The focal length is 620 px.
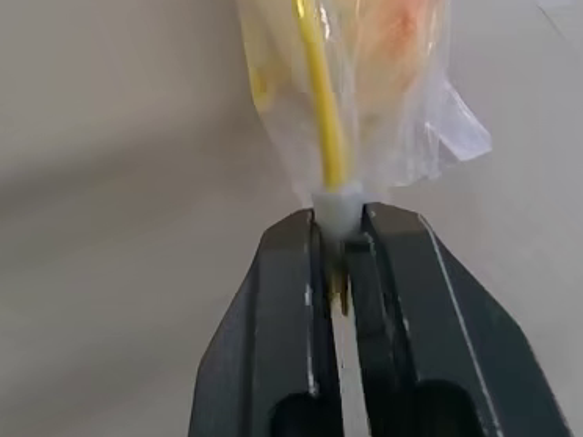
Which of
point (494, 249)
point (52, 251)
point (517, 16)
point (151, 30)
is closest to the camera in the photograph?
point (52, 251)

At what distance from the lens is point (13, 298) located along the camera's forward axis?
0.373 feet

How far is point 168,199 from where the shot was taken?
13.6cm

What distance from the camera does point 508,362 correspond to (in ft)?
0.217

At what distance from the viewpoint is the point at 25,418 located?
0.353 ft

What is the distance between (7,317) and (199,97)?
67 millimetres

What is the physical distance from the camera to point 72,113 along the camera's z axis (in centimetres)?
13.2

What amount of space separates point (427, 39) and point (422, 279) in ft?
0.184

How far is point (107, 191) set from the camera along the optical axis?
0.130 m

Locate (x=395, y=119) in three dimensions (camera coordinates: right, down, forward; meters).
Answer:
(0.019, -0.018, 0.112)

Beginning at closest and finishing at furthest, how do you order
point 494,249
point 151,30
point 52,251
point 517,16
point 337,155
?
1. point 337,155
2. point 52,251
3. point 151,30
4. point 494,249
5. point 517,16

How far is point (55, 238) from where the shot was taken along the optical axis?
0.397ft

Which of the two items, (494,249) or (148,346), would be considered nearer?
(148,346)

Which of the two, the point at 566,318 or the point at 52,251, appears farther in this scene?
the point at 566,318

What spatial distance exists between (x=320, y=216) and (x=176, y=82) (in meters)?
0.070

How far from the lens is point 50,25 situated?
0.136 meters

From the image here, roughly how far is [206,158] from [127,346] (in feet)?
0.154

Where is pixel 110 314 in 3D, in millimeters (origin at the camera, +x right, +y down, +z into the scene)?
(-35, 18, 121)

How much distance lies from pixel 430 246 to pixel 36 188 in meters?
0.081

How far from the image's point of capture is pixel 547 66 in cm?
24.2

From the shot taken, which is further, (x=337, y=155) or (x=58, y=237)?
(x=58, y=237)

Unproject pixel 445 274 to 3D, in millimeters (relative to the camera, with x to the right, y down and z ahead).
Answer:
(19, 7, 76)

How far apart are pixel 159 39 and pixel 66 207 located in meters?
0.050
